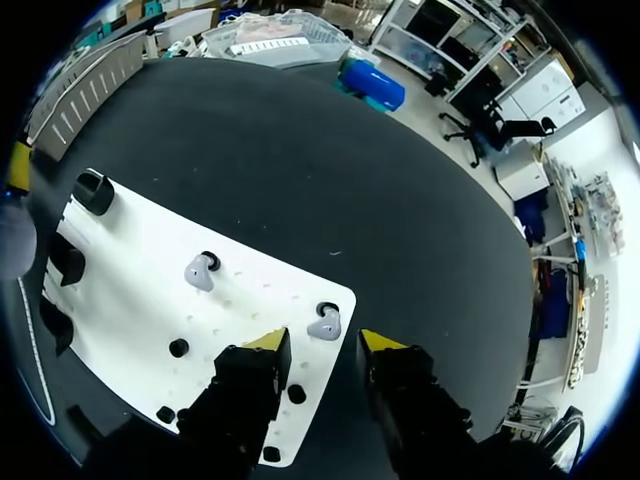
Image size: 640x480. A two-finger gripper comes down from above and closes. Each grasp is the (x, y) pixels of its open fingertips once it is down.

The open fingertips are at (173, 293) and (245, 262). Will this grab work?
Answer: Yes

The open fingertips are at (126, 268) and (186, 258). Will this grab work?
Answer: No

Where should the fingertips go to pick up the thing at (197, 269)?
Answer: [[181, 283], [235, 272]]

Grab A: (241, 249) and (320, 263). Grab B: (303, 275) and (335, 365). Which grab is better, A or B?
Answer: B

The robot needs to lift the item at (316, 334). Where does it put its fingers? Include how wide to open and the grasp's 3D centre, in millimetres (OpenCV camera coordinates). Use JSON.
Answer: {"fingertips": [[303, 349], [326, 291]], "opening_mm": 40, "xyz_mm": [-6, 43, 124]}

